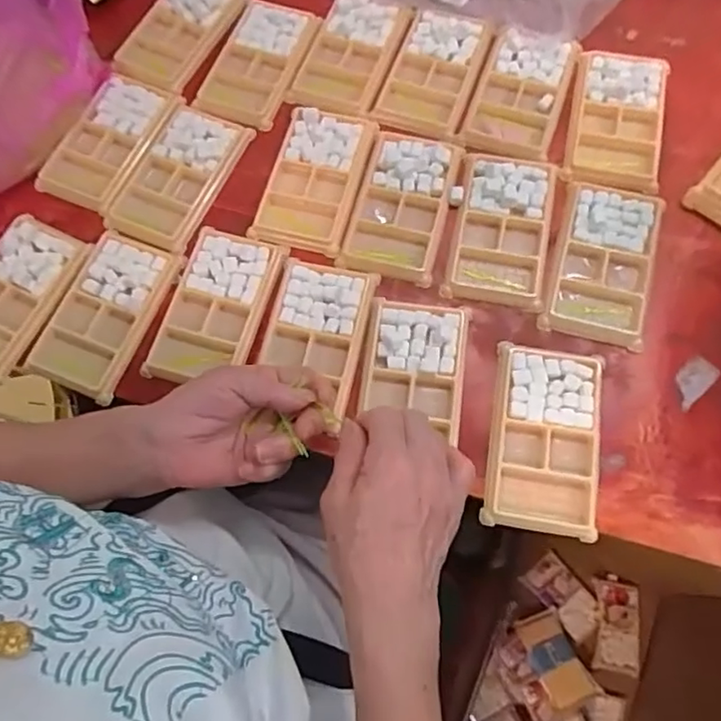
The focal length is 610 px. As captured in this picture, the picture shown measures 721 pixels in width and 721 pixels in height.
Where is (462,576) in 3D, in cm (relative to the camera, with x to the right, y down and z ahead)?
(14.5, 30.8, 87.8)

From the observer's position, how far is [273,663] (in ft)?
1.217

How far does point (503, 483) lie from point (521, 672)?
2.227 feet

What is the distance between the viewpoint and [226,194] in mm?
544

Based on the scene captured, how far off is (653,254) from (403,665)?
1.219 ft

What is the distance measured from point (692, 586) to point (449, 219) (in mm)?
767

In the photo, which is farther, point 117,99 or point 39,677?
point 117,99

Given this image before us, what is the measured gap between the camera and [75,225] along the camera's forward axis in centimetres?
54.7

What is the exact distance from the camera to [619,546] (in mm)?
1039

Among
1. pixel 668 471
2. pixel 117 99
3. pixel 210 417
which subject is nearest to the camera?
pixel 210 417

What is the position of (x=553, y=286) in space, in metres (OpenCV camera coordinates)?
(0.155, -0.060, 0.495)

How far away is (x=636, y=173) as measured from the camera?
1.721 feet

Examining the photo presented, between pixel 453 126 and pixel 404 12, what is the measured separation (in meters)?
0.143

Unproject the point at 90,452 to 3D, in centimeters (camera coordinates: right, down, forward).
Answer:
(-16.9, 5.7, 38.5)

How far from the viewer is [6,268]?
52.3cm

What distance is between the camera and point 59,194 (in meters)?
0.555

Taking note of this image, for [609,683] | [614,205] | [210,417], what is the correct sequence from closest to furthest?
[210,417], [614,205], [609,683]

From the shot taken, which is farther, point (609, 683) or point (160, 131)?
point (609, 683)

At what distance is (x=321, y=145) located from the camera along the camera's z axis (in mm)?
547

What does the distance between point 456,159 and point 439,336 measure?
6.83 inches

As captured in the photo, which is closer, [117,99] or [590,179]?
[590,179]

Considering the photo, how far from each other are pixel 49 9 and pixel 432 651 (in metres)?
0.620

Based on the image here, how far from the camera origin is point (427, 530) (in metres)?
0.339
